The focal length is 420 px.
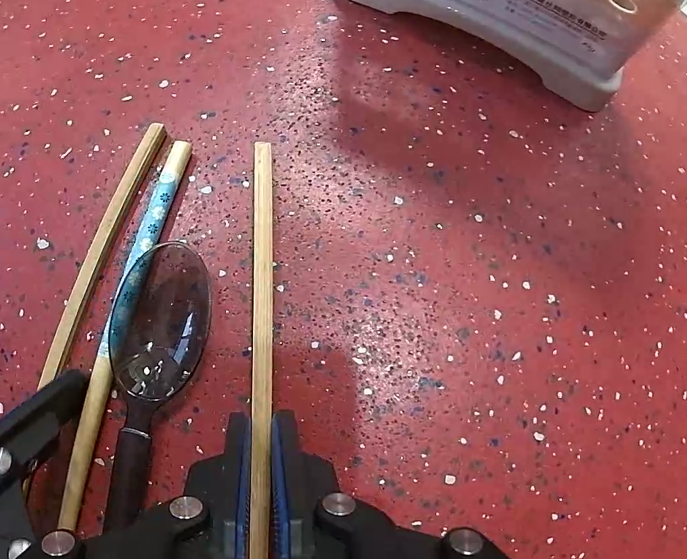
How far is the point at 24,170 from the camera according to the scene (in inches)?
5.48

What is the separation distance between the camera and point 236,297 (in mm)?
133

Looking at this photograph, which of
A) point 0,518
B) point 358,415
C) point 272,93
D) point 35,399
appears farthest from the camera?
point 272,93

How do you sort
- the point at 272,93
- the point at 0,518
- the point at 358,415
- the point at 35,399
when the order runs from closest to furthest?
the point at 0,518 < the point at 35,399 < the point at 358,415 < the point at 272,93

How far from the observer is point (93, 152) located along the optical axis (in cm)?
14.3

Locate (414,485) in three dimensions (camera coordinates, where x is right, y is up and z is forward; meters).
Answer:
(0.026, -0.066, 0.123)

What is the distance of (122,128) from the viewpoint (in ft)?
0.48

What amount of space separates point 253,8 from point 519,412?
0.21 metres

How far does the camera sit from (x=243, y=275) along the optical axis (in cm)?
13.5

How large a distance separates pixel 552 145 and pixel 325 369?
0.14m

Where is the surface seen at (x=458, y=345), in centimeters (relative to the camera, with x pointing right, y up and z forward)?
(4.0, -2.1, 13.6)

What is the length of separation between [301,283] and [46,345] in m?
0.10

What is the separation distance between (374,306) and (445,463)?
0.06m

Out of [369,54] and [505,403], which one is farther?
[369,54]

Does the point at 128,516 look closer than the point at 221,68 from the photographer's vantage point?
Yes

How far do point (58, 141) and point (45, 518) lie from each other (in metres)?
0.16

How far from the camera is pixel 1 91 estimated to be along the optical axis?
151 millimetres

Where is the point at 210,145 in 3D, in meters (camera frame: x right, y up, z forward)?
(-0.048, 0.052, 0.147)

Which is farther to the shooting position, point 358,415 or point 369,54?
point 369,54

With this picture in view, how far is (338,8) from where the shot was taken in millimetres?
175

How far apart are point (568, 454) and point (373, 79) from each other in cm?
16.6

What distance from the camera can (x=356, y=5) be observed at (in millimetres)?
176

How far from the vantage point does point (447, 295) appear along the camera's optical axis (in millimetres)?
140
